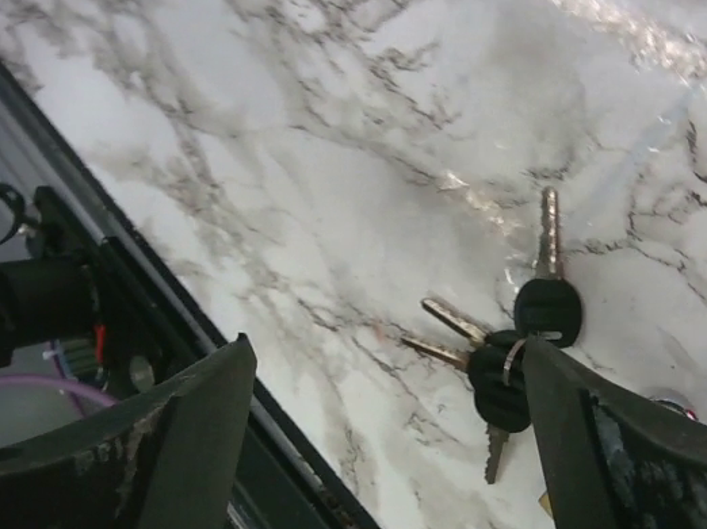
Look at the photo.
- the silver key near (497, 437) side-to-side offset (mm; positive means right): 44
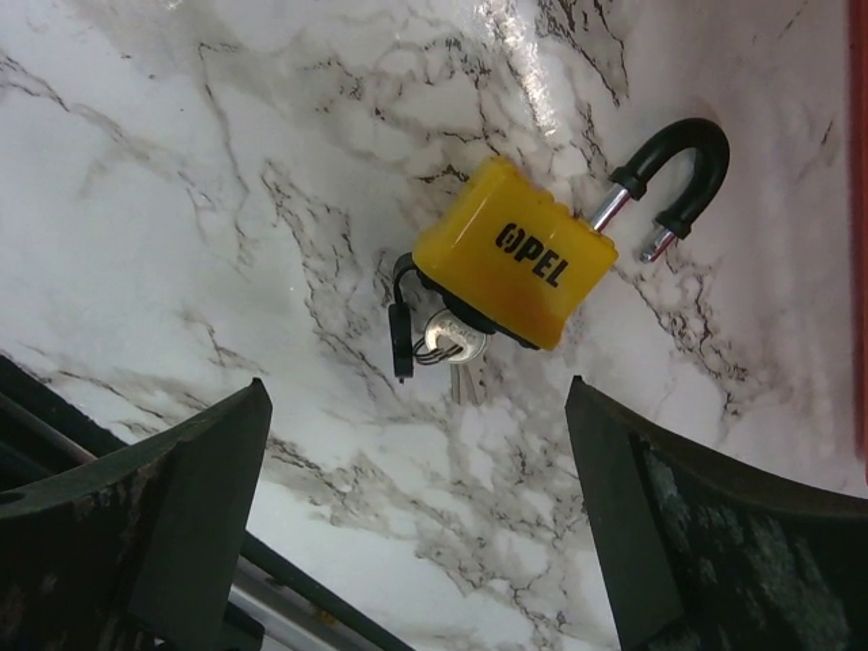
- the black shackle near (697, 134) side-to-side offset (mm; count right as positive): 78
